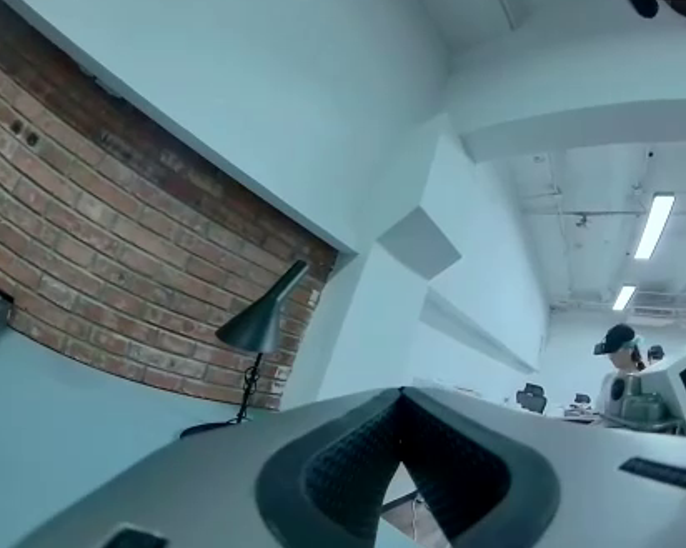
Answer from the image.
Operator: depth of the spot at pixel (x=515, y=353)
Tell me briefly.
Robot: 2448 millimeters, roughly.
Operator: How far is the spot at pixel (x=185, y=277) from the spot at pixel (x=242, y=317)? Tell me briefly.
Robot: Around 294 millimeters, point to point.
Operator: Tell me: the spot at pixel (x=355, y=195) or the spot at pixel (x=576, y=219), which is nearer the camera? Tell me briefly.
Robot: The spot at pixel (x=355, y=195), by the look of it.
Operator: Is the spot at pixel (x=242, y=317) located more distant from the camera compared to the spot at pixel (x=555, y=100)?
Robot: No.
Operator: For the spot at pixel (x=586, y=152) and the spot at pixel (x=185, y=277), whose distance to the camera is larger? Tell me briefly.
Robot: Looks like the spot at pixel (x=586, y=152).
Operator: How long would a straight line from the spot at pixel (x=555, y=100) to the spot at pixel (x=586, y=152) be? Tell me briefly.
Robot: Around 1626 millimeters, point to point.
